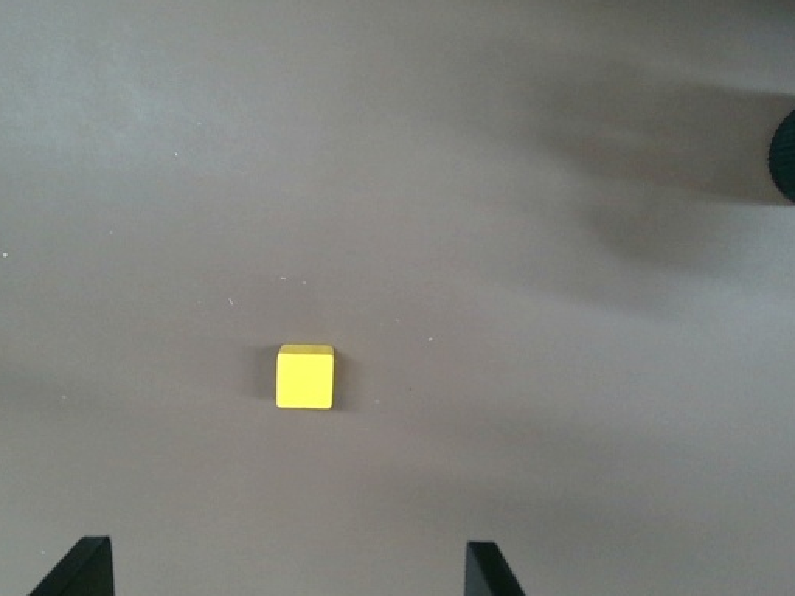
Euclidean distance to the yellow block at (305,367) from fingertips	14.6 in
